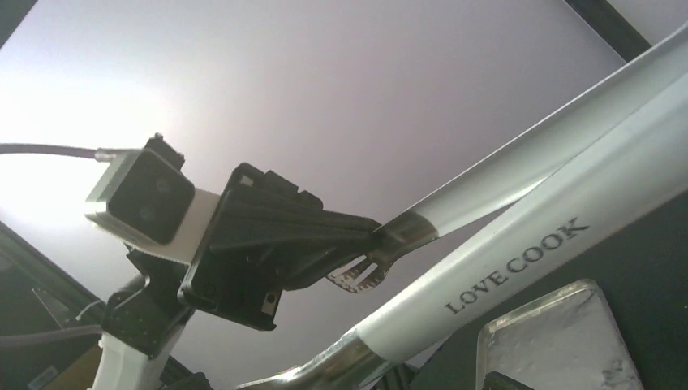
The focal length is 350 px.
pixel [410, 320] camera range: 9.7 cm
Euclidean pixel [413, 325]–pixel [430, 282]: 1.4 cm
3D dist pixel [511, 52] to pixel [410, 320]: 68.6 cm
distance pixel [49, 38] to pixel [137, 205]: 65.4 cm
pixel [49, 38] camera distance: 61.1 cm
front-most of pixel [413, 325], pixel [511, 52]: Pixel [413, 325]
